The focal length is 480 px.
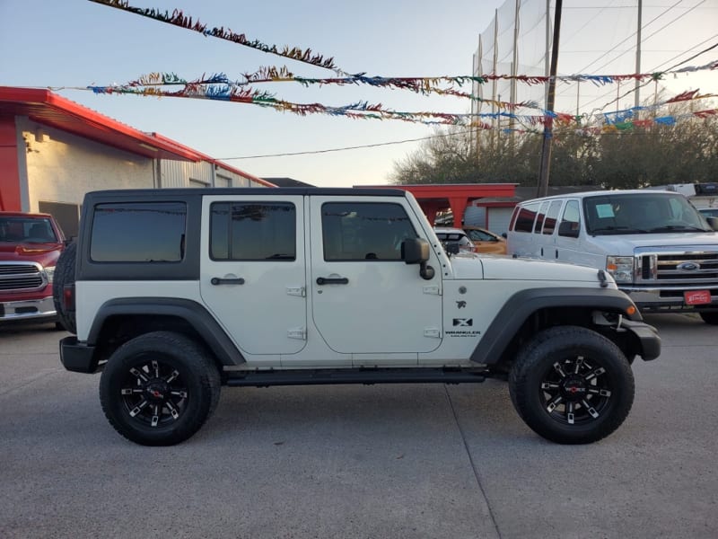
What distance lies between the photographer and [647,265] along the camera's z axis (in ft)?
21.6

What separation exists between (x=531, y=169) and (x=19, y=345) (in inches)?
1093

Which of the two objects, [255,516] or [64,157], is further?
[64,157]

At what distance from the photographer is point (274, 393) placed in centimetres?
486

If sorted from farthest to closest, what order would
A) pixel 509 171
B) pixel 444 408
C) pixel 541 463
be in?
pixel 509 171
pixel 444 408
pixel 541 463

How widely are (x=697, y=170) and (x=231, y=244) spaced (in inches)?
1148

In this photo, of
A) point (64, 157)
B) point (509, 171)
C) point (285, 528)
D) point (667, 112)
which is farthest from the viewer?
point (509, 171)

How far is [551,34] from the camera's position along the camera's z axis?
24078mm

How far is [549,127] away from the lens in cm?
1050

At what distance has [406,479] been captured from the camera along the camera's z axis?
3131 mm

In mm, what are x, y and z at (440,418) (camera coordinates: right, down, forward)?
(702, 1284, 4152)

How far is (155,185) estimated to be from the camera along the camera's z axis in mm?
17859

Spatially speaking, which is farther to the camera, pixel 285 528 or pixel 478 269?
pixel 478 269

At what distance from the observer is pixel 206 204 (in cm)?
373

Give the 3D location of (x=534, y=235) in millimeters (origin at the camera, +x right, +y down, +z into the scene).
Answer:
(3363, -645, 9203)

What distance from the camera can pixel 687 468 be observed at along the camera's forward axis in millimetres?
3182

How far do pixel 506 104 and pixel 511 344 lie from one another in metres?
5.40

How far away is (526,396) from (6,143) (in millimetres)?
13005

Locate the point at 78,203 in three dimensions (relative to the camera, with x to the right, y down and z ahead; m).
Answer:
(-7.95, -1.87, 13.62)

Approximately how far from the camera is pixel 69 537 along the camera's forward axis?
2570 millimetres

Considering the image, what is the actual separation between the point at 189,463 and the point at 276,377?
0.83 metres

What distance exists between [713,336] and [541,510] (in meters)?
5.84

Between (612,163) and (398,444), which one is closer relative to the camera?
(398,444)
